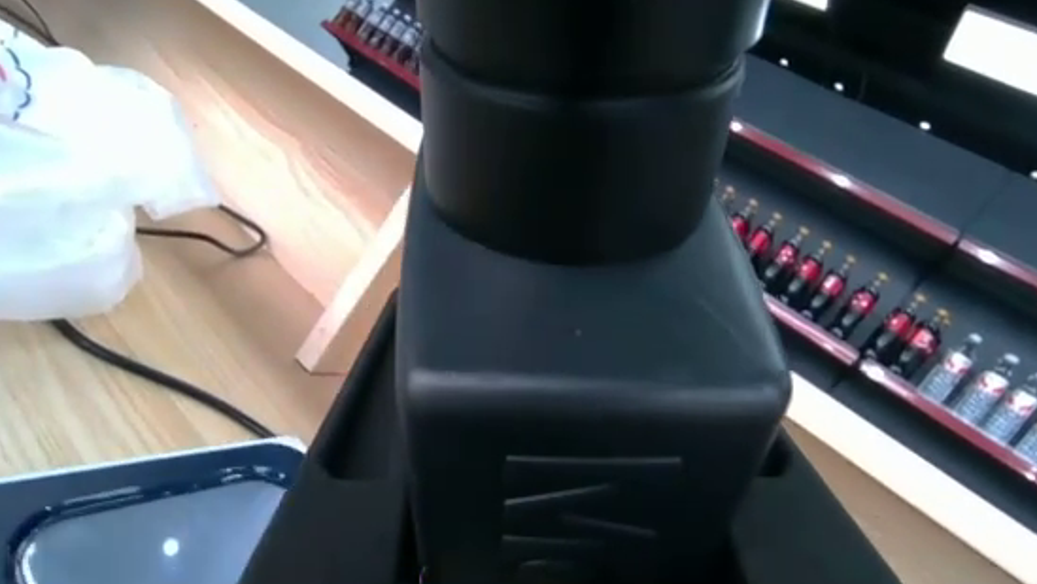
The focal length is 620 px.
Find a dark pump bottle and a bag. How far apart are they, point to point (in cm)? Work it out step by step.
Dark pump bottle: pixel (862, 301), depth ≈ 156.9 cm
Bag: pixel (10, 205), depth ≈ 22.0 cm
Offset across the image ≈ 113.3 cm
Depth offset = 156.9 - 22.0 = 134.9 cm
Total distance = sqrt(offset across the image^2 + depth offset^2) = sqrt(113.3^2 + 134.9^2) = 176.2 cm
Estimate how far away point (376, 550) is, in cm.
6.8
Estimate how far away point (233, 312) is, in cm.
39.3
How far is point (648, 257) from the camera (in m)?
0.07
